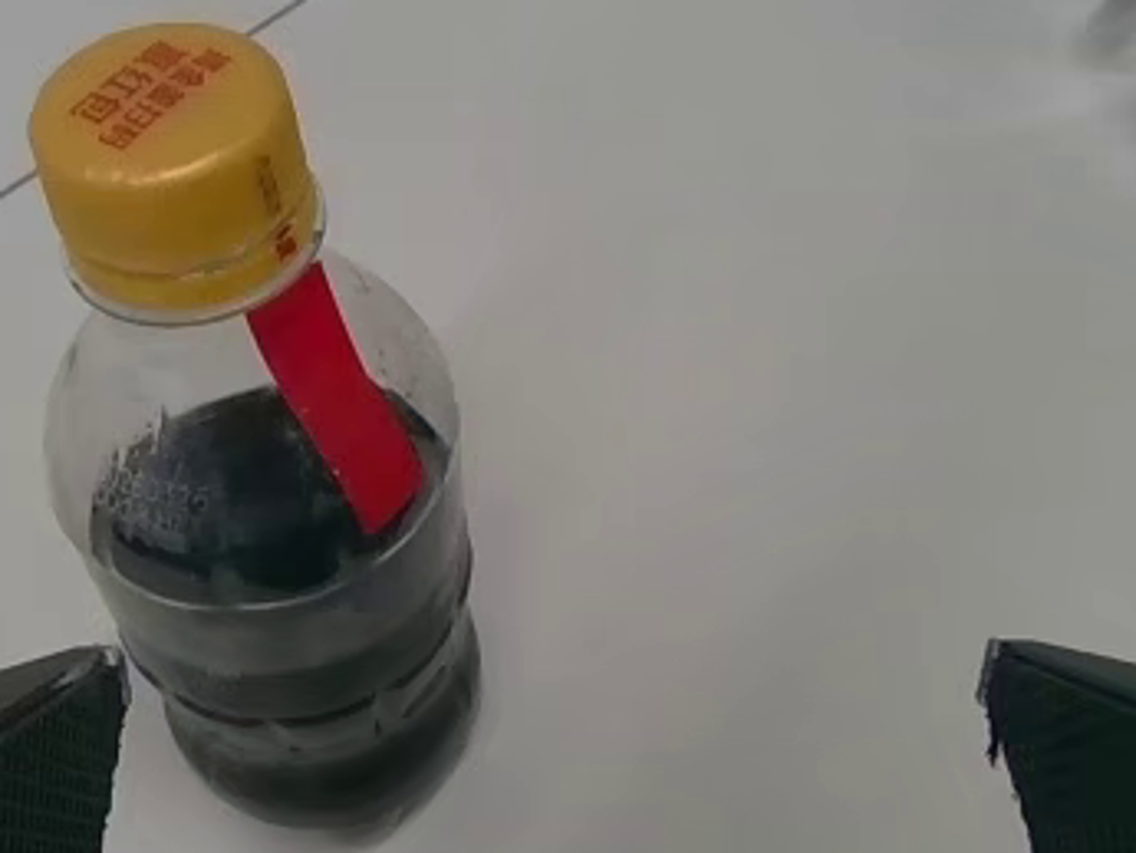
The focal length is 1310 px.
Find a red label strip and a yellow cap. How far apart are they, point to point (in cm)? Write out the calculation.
Red label strip: pixel (347, 419), depth: about 15.7 cm
Yellow cap: pixel (166, 133), depth: about 12.8 cm
Difference in the image plane: about 2.9 cm
Depth difference = 15.7 - 12.8 = 2.9 cm
Distance = sqrt(difference in the image plane^2 + depth difference^2) = sqrt(2.9^2 + 2.9^2) = 4.1 cm
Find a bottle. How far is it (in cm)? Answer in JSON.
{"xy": [251, 426], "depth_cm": 15.6}
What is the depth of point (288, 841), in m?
0.24
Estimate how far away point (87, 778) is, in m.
0.10
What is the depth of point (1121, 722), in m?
0.08
